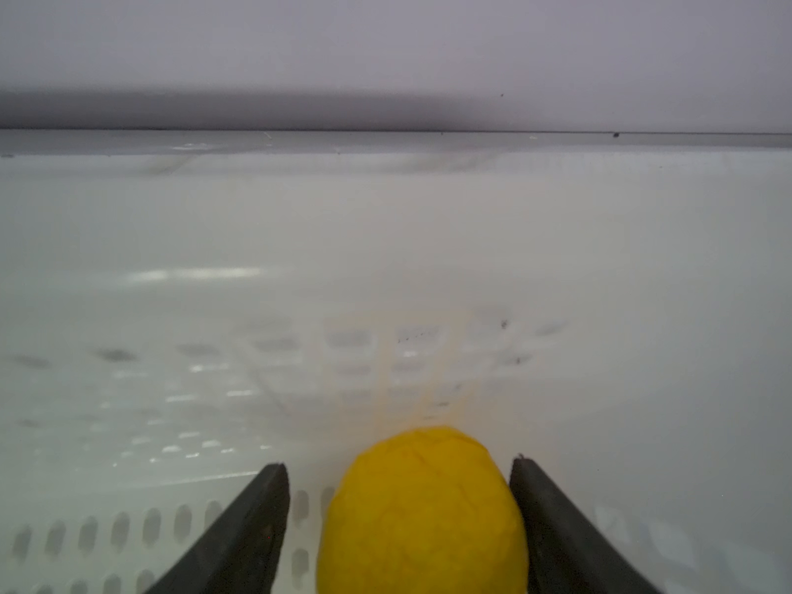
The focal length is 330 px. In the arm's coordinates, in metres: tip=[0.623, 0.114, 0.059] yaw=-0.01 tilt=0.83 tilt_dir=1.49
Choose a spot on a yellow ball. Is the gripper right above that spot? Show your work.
Yellow ball: pixel (423, 528)
Going straight down, the gripper lands at: (393, 477)
Offset right in the image ≈ 0.005 m
Offset up in the image ≈ -0.007 m
Image right, in the arm's axes = (cos(yaw), sin(yaw)) = (cos(-0.01), sin(-0.01)) = (1.000, -0.010)
Image up, in the arm's axes = (-sin(yaw), cos(yaw)) = (0.010, 1.000)
Move = offset right × image right + offset up × image up = 0.005 × (1.000, -0.010) + (-0.007) × (0.010, 1.000) = (0.005, -0.007) m
Target = tip + move = (0.623, 0.114) + (0.005, -0.007) = (0.628, 0.107) m
Length of the move = √(0.005² + (-0.007)²) = 0.009 m
Lined up (within 0.02 m)? 0.009 < 0.02, so yes
